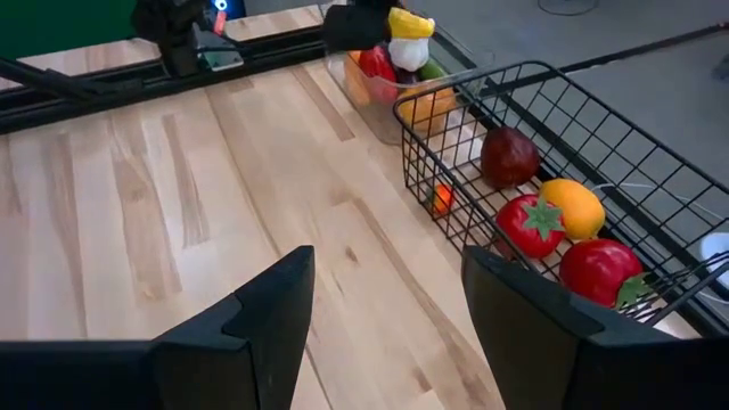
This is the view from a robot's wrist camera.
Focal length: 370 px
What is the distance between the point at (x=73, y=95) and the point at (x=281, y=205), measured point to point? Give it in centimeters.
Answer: 33.7 centimeters.
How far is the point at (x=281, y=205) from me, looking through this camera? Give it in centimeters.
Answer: 44.5 centimeters.
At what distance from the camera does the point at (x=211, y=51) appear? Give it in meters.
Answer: 0.568 meters.
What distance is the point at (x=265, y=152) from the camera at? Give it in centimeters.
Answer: 49.7 centimeters.
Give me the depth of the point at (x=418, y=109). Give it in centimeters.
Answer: 49.3 centimeters.
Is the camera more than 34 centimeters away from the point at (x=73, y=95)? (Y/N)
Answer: Y.
